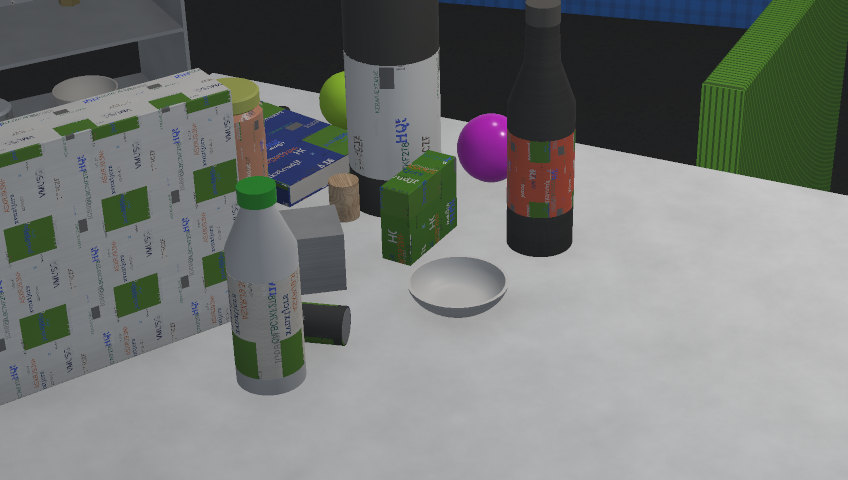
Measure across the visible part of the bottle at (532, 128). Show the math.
True span ≈ 5.9 cm
Endpoints: (507, 128), (575, 128)
Apparent span = 575 - 507 = 68 px
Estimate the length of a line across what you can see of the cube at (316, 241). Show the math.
True span ≈ 7.7 cm
Endpoints: (307, 207), (329, 291)
Apparent span = √((329 - 307)² + (291 - 207)²) = 87 px
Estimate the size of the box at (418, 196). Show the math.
True span ≈ 9.0 cm
Endpoints: (418, 158), (418, 258)
Apparent span = 258 - 158 = 100 px
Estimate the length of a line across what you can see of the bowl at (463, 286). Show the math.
True span ≈ 8.4 cm
Endpoints: (408, 286), (507, 286)
Apparent span = 507 - 408 = 99 px
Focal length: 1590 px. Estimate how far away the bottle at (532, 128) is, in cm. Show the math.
Distance from the camera = focal length × true span / apparent span = 1590 × 5.9 / 68 = 138.0 cm
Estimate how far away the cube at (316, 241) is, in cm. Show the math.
Distance from the camera = focal length × true span / apparent span = 1590 × 7.7 / 87 = 140.7 cm
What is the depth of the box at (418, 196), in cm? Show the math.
Distance from the camera = focal length × true span / apparent span = 1590 × 9.0 / 100 = 143.1 cm
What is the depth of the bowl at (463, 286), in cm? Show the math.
Distance from the camera = focal length × true span / apparent span = 1590 × 8.4 / 99 = 134.9 cm
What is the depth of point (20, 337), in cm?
122.5
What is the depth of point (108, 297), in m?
1.26
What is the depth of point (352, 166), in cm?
149.2
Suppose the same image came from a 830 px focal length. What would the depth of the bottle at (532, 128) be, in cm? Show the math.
Distance from the camera = focal length × true span / apparent span = 830 × 5.9 / 68 = 72.0 cm
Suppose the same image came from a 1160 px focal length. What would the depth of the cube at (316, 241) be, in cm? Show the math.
Distance from the camera = focal length × true span / apparent span = 1160 × 7.7 / 87 = 102.7 cm
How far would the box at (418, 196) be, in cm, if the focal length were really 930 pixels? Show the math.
Distance from the camera = focal length × true span / apparent span = 930 × 9.0 / 100 = 83.7 cm
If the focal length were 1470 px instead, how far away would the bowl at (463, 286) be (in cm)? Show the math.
Distance from the camera = focal length × true span / apparent span = 1470 × 8.4 / 99 = 124.7 cm
